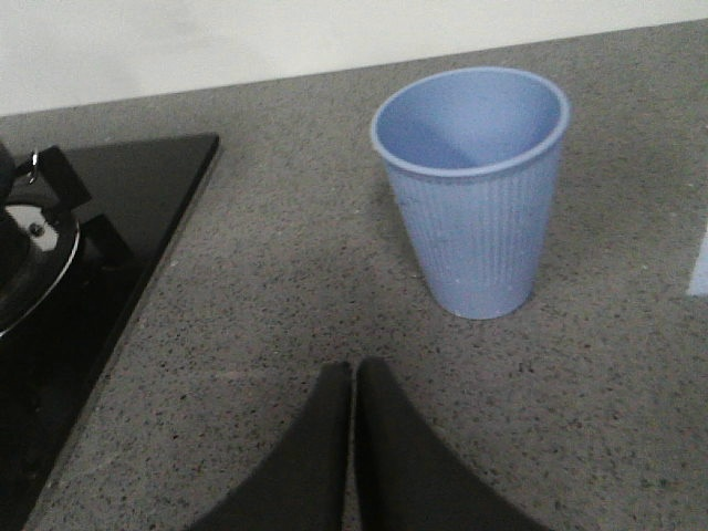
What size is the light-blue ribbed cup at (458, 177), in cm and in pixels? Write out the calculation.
Physical span ≈ 11.4 cm
Opposite edges: (433, 294), (482, 67)
Span in pixels = √((482 − 433)² + (294 − 67)²) = 232 px
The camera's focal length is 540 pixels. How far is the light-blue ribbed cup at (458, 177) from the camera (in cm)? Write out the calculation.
Depth = focal length × physical span / span in pixels = 540 × 11.4 / 232 = 26.5 cm
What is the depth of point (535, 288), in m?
0.292
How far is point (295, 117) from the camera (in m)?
0.479
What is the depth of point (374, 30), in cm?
50.4
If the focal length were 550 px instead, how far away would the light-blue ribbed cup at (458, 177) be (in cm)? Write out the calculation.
Depth = focal length × physical span / span in pixels = 550 × 11.4 / 232 = 27.0 cm
